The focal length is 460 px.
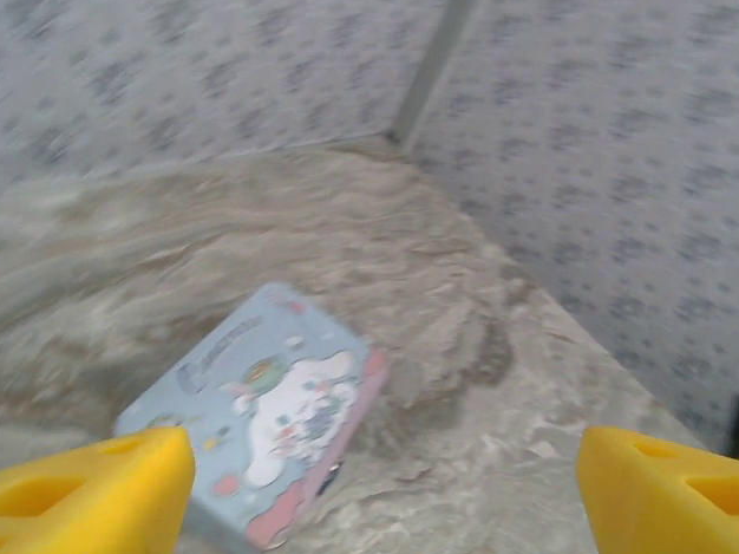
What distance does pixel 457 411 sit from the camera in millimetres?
479

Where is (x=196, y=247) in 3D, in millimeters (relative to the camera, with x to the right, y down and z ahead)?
(-182, -31, 492)

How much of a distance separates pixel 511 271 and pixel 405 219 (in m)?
0.18

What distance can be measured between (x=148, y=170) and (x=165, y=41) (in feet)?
0.49

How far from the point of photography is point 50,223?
44.4cm

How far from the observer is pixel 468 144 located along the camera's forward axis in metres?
0.78

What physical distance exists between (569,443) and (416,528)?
221 mm

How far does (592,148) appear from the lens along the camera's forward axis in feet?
2.11

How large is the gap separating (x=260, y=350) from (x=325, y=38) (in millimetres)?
434

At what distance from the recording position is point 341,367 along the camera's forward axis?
0.37m

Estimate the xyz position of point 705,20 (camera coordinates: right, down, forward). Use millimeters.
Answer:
(383, -292, 517)

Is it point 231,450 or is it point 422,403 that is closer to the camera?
point 231,450

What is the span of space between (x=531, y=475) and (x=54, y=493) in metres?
0.47

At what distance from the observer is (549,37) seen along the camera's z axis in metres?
0.64

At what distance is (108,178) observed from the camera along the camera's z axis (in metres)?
0.51

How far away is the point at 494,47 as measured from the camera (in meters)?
0.69

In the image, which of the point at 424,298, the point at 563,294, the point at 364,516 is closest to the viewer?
the point at 364,516

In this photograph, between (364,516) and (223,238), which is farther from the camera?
(223,238)

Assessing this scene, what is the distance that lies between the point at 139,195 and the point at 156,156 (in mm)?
70

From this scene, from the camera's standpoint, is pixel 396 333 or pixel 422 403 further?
pixel 396 333

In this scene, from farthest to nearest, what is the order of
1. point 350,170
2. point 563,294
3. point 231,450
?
1. point 563,294
2. point 350,170
3. point 231,450

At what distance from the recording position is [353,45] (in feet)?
2.08

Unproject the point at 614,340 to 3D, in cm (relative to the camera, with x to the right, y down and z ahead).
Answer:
(37.8, 9.8, 70.3)
